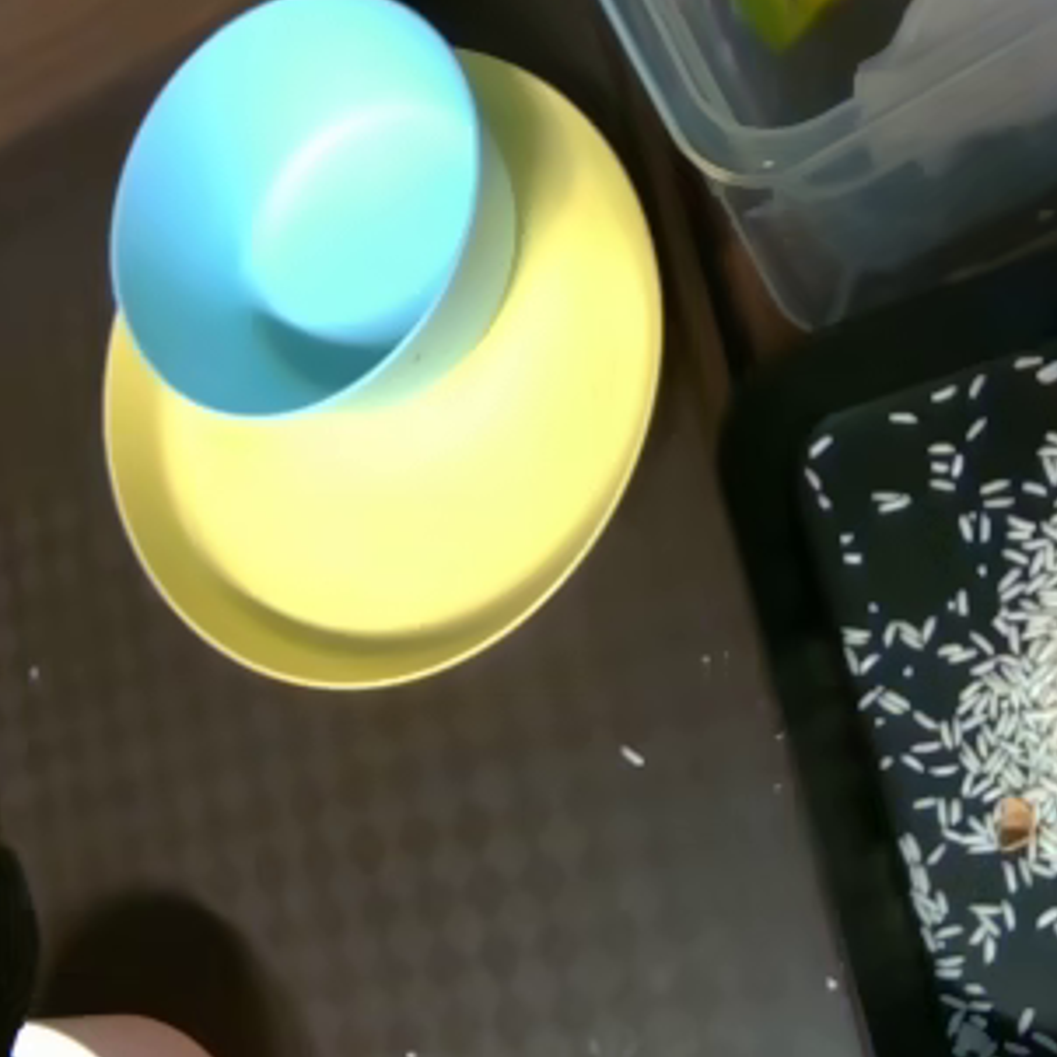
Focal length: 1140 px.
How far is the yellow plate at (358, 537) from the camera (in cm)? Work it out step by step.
Actual size ≈ 18.0 cm
Edges: (165, 593), (641, 219)
Apparent size = √((641 − 165)² + (593 − 219)²) = 605 px
Depth = focal length × actual size / apparent size = 1140 × 18.0 / 605 = 33.9 cm
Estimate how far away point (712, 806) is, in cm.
28.6
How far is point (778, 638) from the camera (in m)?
0.278
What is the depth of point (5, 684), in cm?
38.8
